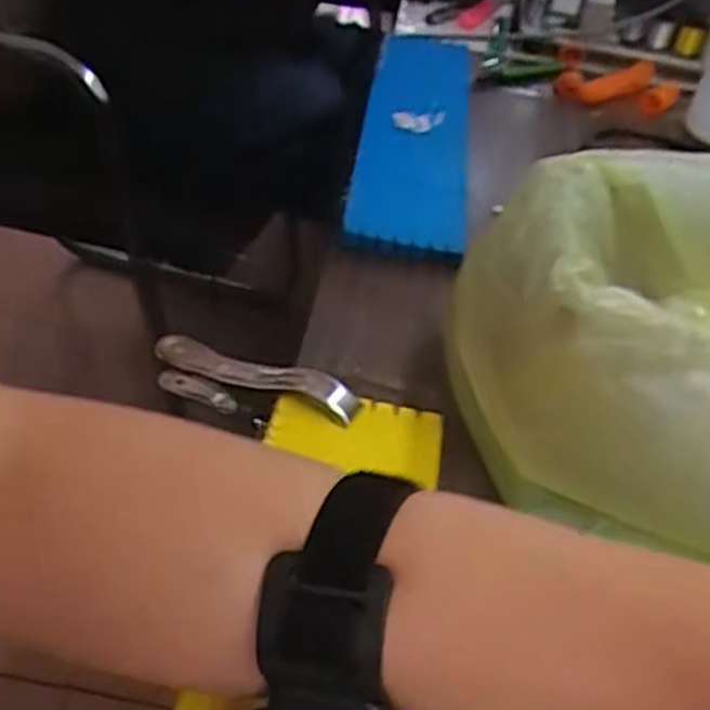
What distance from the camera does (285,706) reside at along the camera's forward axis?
0.241 meters

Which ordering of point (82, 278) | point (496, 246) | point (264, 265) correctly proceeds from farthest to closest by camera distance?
point (82, 278), point (264, 265), point (496, 246)

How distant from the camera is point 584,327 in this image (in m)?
0.332

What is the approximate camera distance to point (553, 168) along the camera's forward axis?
41.2cm

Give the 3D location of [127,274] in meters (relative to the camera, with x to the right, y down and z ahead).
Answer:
(-0.444, -0.157, 1.622)

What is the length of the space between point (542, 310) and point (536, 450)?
7.0 centimetres

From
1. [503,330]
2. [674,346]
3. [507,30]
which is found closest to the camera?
[674,346]

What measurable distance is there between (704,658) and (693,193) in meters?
0.272

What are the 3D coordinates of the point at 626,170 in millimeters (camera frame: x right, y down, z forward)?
(133, -90, 412)

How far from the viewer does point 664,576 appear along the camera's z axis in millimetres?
213

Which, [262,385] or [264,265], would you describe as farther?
[264,265]

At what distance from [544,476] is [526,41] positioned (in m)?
0.596

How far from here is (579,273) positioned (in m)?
0.341

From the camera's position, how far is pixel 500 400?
1.255 feet

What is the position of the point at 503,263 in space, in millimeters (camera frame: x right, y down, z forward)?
(70, -43, 397)

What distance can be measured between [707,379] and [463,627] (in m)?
0.162

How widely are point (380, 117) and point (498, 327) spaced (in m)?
0.346

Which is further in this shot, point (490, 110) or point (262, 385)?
point (490, 110)

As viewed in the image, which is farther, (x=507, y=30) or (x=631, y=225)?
(x=507, y=30)

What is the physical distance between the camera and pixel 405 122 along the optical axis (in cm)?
66.7

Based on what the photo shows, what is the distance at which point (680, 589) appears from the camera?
0.210m

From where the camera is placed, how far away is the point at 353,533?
0.240 meters
